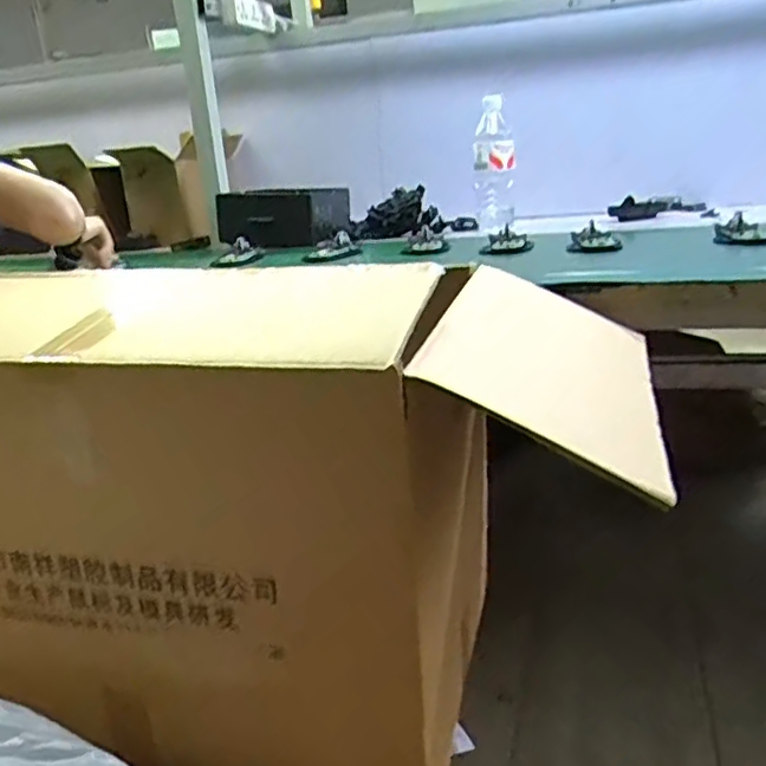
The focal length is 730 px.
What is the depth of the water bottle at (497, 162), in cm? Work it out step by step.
Endpoints: (494, 93), (494, 232)
Physical size ≈ 25.2 cm
Size in the image = 232 − 93 = 139 px
Distance from the camera = focal length × physical size ÷ size in the image = 730 × 25.2 ÷ 139 = 132.3 cm
